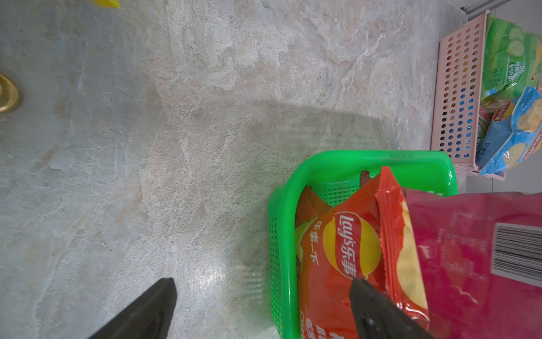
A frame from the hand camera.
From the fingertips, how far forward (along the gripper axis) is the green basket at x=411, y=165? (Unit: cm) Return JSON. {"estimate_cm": 19.0}
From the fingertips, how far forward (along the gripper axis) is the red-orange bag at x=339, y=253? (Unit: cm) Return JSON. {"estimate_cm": 3.8}
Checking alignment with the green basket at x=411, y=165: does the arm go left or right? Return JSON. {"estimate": "right"}
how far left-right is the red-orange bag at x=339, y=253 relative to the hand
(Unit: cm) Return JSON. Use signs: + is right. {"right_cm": 5.6}
